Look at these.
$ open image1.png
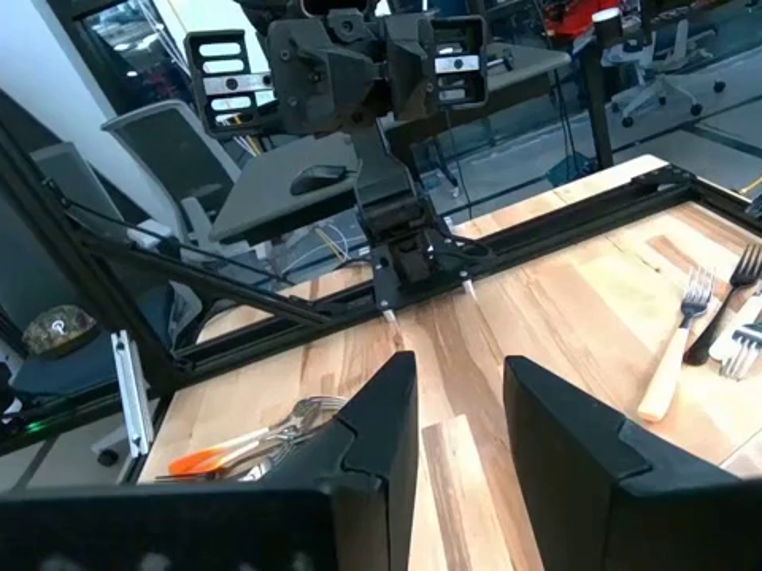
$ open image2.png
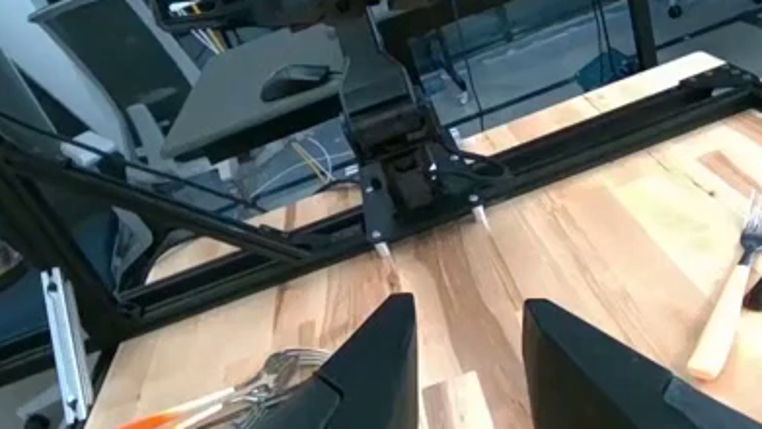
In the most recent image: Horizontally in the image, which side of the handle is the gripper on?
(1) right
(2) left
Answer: (2)
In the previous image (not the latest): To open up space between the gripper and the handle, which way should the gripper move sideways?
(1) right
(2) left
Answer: (2)
